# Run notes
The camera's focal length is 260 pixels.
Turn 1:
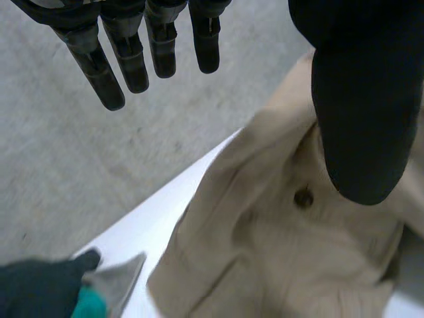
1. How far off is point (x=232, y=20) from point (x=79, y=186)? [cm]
72.1 centimetres
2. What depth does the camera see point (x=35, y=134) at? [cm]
56.9 centimetres
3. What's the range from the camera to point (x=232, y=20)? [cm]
88.7 centimetres
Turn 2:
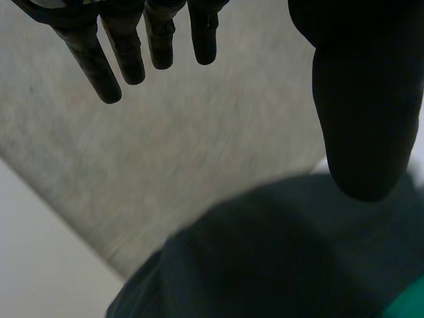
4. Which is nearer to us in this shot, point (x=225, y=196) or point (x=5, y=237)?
point (x=5, y=237)
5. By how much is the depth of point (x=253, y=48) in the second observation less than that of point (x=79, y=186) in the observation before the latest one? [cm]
10.0 centimetres
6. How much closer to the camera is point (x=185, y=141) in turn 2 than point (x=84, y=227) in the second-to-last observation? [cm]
10.3 centimetres
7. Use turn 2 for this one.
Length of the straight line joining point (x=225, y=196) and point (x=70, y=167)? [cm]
31.0 centimetres
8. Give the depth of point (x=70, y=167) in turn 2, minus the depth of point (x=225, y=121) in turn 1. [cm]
-37.1 centimetres
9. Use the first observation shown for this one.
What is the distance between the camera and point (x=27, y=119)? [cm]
56.1 centimetres
